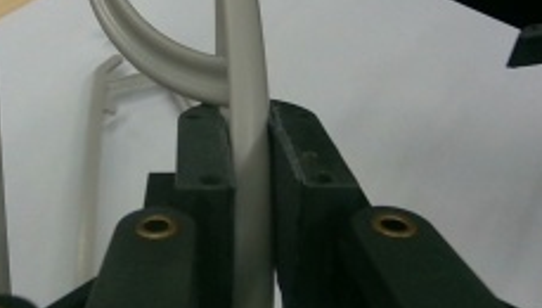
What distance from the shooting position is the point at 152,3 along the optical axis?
0.47 metres

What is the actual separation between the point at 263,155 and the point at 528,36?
250 millimetres

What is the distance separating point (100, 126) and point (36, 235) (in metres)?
0.09

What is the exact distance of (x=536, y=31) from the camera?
293 mm

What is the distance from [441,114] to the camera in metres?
0.45

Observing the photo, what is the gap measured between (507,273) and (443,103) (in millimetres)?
149

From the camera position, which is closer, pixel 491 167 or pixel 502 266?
pixel 502 266

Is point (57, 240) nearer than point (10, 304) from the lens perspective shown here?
No

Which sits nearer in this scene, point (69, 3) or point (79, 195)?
point (79, 195)

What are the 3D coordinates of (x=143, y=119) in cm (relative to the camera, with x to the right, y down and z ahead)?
(-9.8, -2.6, 38.5)

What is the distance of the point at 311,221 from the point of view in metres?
0.07

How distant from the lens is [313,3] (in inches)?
19.98

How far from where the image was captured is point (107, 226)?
13.00 inches

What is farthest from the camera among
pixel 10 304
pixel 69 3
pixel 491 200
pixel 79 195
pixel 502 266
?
pixel 69 3

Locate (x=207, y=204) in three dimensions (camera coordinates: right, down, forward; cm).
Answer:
(-0.9, 0.7, 7.4)

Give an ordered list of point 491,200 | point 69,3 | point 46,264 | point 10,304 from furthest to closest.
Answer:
point 69,3 → point 491,200 → point 46,264 → point 10,304

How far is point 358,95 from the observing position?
44.4 cm

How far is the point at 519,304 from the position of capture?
0.36 meters

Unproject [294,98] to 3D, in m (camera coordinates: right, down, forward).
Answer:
(0.018, -0.046, 0.430)

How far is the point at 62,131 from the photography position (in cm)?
36.4

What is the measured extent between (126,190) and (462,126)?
27.7 cm

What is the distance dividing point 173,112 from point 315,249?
33.4cm

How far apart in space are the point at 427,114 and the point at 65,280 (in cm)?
30.9
